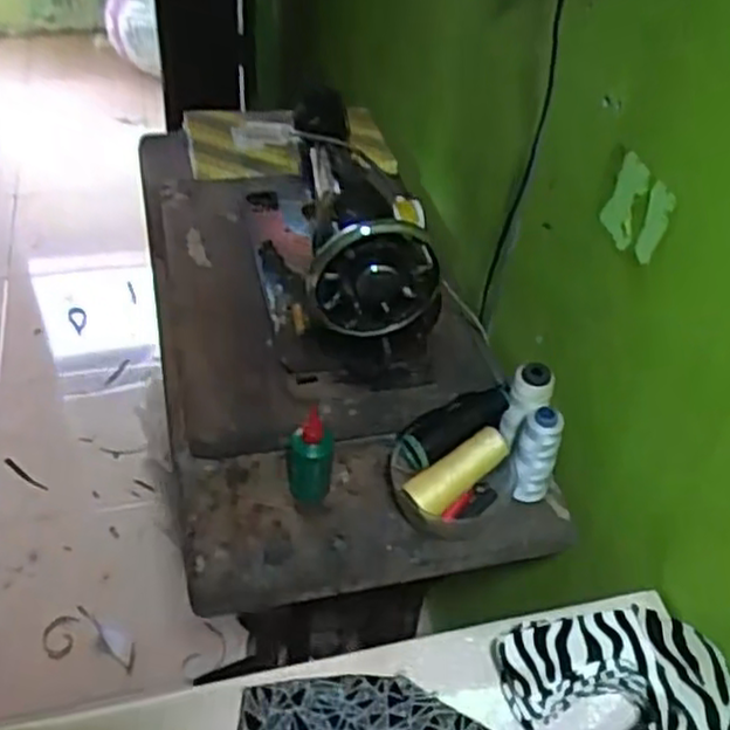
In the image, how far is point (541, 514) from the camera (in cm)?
86.3

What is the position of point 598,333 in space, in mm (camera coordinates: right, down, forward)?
(250, -33, 890)

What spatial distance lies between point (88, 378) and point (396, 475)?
1.322 meters

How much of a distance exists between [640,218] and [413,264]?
0.221 m

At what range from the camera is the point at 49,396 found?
1937 mm

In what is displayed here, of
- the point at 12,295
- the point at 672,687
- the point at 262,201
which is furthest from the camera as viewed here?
the point at 12,295

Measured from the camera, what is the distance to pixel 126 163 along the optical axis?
2487 millimetres

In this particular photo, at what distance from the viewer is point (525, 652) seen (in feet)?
2.218

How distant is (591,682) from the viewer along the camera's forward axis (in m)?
0.668

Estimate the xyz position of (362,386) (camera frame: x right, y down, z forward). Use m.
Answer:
(-0.003, 0.024, 0.939)

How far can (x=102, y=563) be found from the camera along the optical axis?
1.595m

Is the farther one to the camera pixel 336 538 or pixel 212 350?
pixel 212 350

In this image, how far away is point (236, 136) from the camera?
1250 mm

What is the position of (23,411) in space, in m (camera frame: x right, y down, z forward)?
(-0.759, 0.103, 1.874)

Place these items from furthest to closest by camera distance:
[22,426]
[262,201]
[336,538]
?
1. [22,426]
2. [262,201]
3. [336,538]

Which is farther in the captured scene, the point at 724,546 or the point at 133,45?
the point at 133,45

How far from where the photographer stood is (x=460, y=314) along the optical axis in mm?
1031

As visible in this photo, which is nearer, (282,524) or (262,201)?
(282,524)

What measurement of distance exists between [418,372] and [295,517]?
23.2 centimetres

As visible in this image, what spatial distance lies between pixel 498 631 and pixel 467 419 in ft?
0.707

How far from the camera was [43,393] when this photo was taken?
194.6 centimetres

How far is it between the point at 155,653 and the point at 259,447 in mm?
777

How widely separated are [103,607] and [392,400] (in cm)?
88.3
